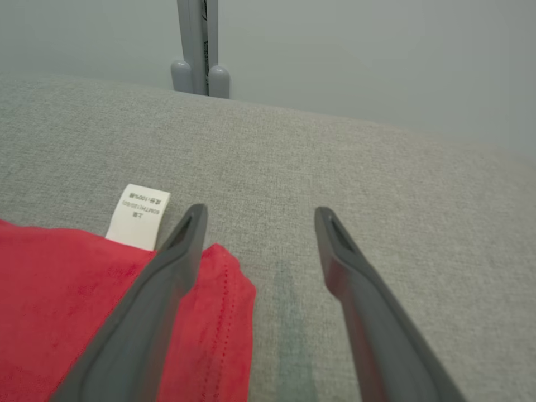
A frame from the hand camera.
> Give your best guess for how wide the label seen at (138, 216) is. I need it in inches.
Looks like 1.0 in.
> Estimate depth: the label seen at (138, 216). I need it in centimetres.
Around 13.8 cm.
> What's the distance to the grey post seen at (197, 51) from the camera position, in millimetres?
Approximately 477 mm.
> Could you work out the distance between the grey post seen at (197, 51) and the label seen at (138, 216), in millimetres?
Straight line: 436 mm.
